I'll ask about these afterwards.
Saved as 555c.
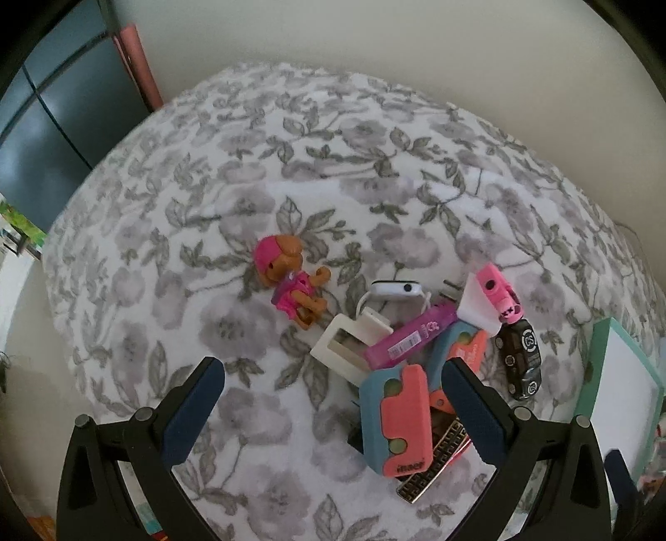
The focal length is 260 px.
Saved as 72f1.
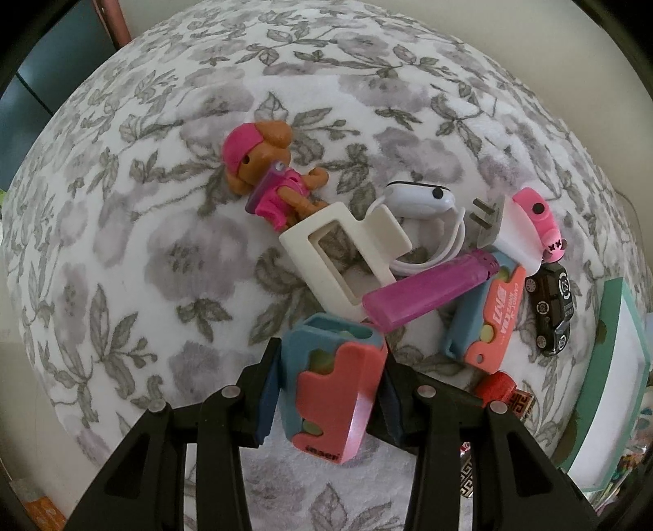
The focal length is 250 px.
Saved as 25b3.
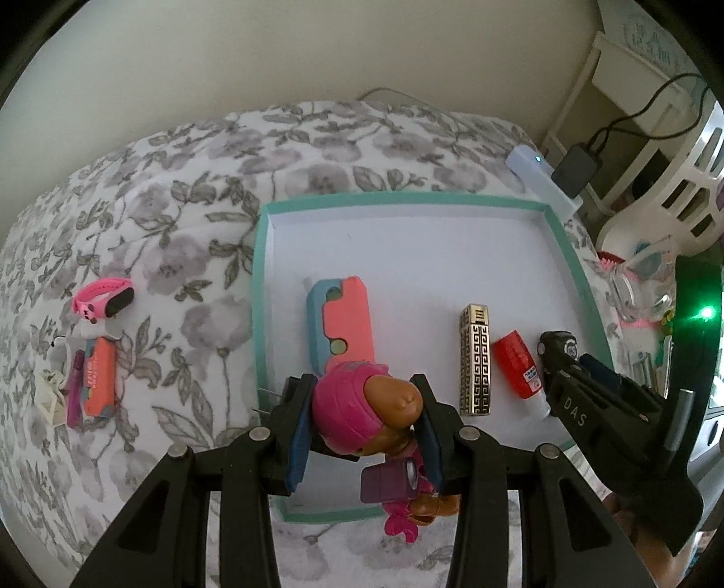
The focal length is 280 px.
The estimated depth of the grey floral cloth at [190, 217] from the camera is 23.3cm.
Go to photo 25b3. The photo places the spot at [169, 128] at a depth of 30.6cm.
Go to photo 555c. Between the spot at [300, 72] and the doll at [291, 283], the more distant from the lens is the spot at [300, 72].
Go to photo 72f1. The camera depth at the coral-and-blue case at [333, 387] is 8.9cm.
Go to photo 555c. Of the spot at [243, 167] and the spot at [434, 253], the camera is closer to the spot at [434, 253].
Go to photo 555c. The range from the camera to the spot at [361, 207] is 24.1cm.
